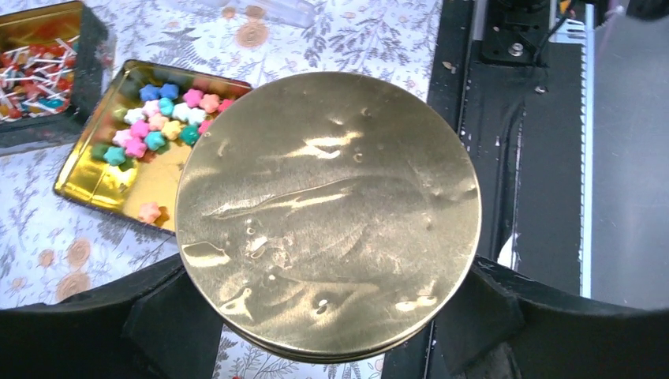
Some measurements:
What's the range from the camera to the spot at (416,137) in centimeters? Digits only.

9.6

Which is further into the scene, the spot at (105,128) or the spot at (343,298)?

spot at (105,128)

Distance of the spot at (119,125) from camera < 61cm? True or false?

true

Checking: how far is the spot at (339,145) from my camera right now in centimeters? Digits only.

9.5

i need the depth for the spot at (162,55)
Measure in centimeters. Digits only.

45.1

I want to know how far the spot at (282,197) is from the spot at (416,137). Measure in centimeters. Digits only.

4.1

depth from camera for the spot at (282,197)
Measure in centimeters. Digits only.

8.9

